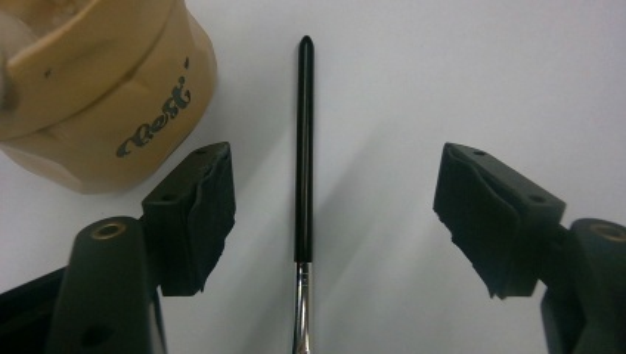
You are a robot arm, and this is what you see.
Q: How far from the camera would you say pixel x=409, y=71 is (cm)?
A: 15.4 centimetres.
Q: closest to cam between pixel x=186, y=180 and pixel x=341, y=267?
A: Pixel x=186, y=180.
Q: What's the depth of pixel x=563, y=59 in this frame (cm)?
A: 16.0 centimetres.
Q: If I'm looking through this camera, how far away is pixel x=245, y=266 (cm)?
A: 13.3 centimetres.
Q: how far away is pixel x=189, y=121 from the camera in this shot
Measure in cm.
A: 12.9 centimetres.
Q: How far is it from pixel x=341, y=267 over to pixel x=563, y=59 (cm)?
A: 15.2 centimetres.
